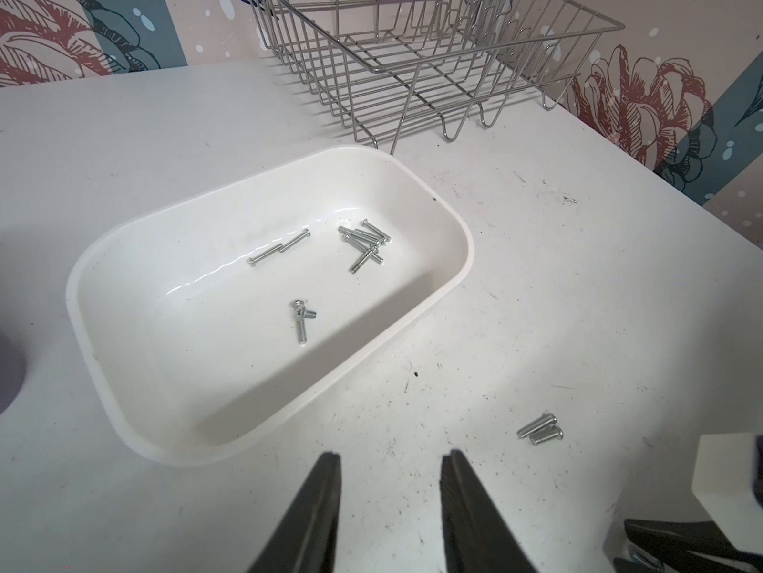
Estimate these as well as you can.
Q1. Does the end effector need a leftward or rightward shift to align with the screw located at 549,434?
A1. right

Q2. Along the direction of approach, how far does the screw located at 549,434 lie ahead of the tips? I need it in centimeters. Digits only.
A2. 10.5

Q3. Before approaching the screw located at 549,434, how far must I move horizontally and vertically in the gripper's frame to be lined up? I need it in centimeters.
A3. right by 11.9, down by 11.9

